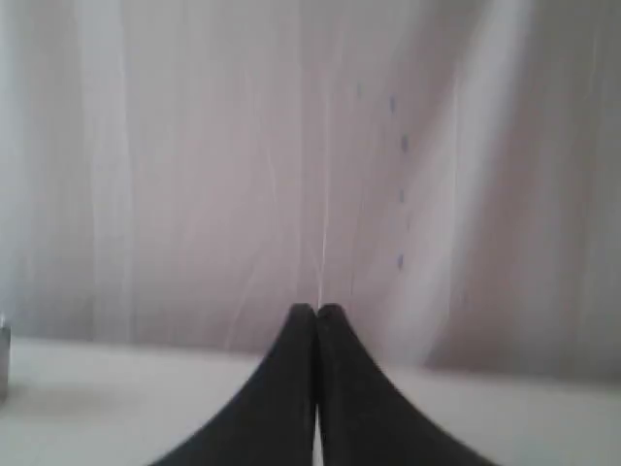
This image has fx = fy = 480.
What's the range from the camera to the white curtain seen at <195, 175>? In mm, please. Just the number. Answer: 787
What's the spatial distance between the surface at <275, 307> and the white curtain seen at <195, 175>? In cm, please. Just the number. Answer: 26
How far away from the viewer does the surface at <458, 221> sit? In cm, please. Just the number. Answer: 79
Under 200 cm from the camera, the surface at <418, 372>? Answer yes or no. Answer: Yes.
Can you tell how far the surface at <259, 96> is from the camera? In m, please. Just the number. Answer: 0.76
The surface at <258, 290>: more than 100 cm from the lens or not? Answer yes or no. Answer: No.
